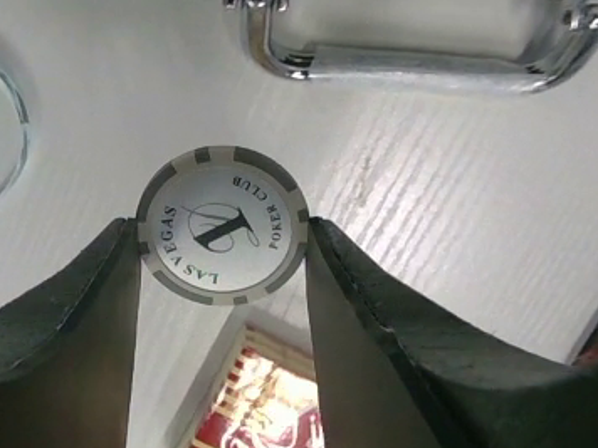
closer: point (126,39) or point (29,321)	point (29,321)
sensor-to-point (457,286) distance (millimeters)	252
camera proximity point (429,78) vs point (299,218)	point (299,218)
point (553,113) distance from viewpoint (millimeters)	239
point (93,185) distance to camera (millimeters)	232
distance point (126,39) to point (553,113) (millimeters)	153
